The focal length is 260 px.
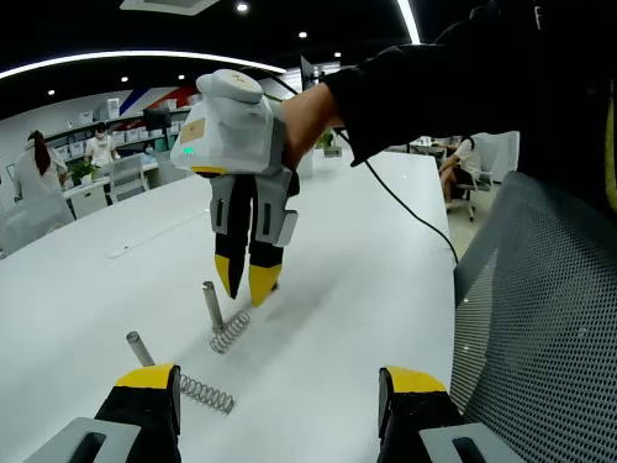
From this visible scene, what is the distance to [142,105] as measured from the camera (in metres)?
4.456

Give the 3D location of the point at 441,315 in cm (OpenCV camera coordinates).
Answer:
(15.1, 9.1, 25.7)

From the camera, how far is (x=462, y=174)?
2.863 meters

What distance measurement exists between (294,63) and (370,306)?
6.263 metres

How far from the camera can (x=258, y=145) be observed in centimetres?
17.7

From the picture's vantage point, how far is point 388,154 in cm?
169.9

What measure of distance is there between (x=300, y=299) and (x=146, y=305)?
203 mm

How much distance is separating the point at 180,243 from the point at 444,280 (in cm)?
46.1

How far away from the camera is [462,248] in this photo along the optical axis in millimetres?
2181

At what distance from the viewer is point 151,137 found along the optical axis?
13.167ft

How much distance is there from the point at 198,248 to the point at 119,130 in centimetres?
535.7

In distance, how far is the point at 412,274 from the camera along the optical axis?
1.110 ft

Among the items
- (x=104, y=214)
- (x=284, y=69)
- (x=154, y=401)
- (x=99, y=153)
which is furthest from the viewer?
(x=284, y=69)

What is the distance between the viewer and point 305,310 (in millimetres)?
279

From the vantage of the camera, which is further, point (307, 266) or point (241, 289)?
point (307, 266)

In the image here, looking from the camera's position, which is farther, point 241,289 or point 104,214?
point 104,214

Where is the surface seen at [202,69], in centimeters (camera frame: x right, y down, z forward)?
(-242.5, -395.8, 505.3)

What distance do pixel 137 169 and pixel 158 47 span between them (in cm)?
236.6

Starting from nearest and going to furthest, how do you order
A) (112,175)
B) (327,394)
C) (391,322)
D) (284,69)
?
(327,394)
(391,322)
(112,175)
(284,69)

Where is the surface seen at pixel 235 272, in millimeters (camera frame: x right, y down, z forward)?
(-72, 40, 248)

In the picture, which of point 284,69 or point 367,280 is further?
point 284,69

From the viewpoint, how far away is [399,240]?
440 mm

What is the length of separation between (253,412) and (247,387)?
27mm
